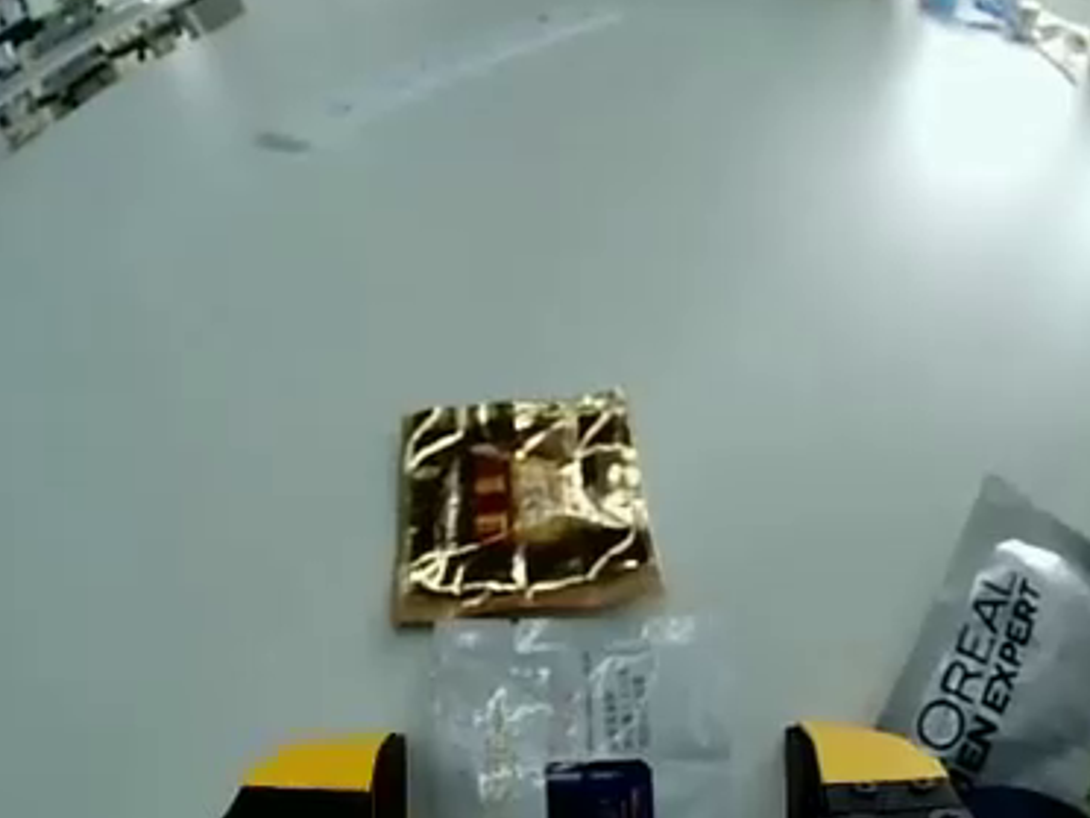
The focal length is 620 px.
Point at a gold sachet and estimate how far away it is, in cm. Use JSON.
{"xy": [523, 505], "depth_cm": 15.2}
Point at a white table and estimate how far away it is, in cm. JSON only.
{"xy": [159, 332], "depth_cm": 20.0}
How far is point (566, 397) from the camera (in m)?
0.172
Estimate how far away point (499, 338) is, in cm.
18.6
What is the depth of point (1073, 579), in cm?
13.1
